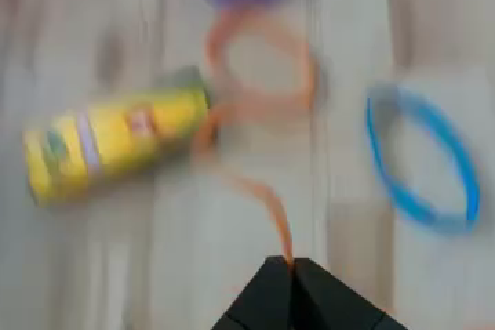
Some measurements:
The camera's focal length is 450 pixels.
**What's the span of the yellow crayon box along its longest direction, in centimeters?**
9.7

**Along the viewing direction, how far away is the yellow crayon box, in centimeters?**
22.1

